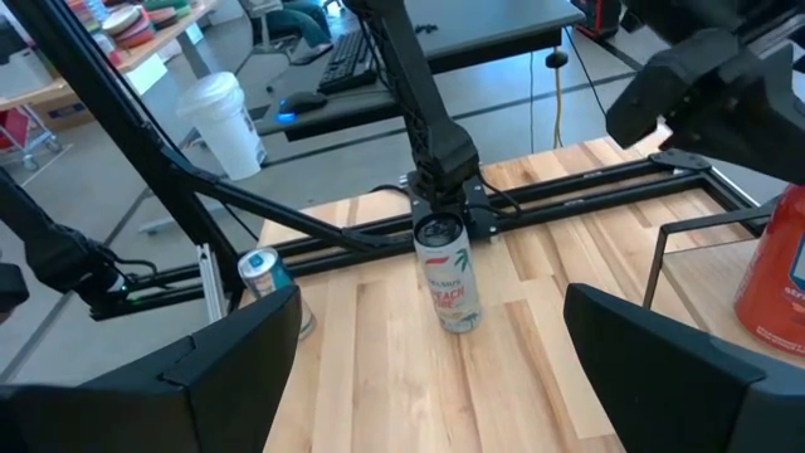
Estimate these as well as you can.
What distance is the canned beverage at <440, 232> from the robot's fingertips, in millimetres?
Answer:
319 millimetres
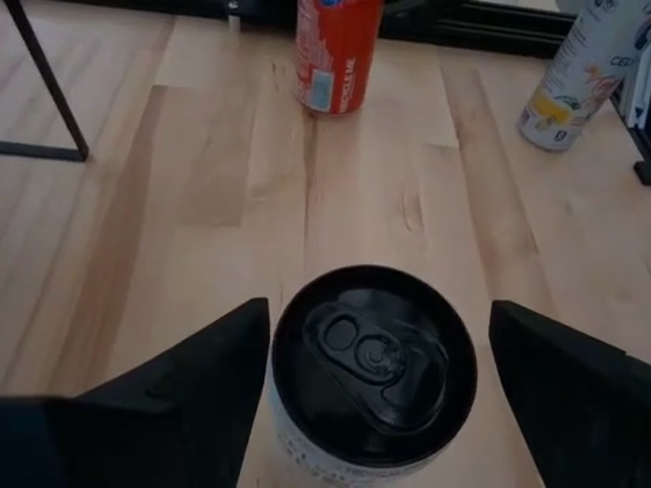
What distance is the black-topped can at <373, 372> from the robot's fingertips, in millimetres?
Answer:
16 millimetres
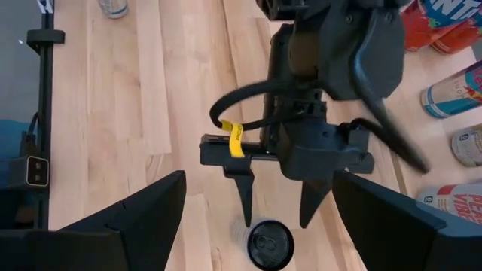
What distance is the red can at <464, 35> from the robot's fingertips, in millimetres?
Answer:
436 millimetres
